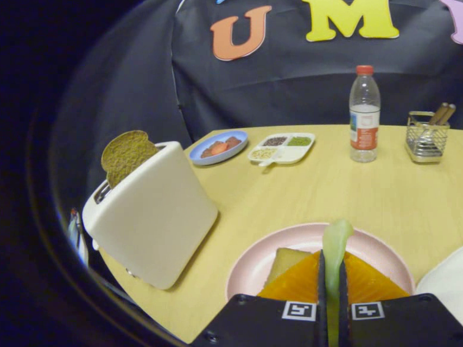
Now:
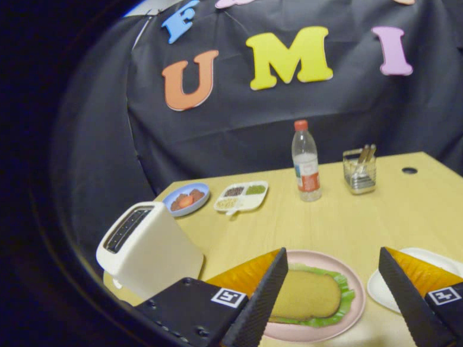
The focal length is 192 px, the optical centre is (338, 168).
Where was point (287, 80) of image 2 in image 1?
[347, 34]
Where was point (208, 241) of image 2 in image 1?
[229, 195]
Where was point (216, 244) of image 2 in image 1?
[238, 198]
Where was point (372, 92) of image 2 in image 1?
[441, 57]
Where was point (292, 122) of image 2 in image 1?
[351, 73]
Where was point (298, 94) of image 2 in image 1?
[358, 50]
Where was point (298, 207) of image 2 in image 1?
[347, 167]
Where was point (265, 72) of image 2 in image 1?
[322, 25]
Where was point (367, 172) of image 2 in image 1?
[435, 139]
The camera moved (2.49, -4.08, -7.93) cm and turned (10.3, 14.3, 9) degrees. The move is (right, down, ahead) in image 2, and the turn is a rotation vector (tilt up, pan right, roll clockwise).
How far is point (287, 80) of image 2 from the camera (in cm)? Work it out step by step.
Same point in image 1: (347, 34)
Lens distortion: too large to triangulate
Depth ≈ 69.4 cm
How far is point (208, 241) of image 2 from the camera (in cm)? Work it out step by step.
Same point in image 1: (229, 195)
Lens distortion: too large to triangulate
Depth ≈ 33.0 cm
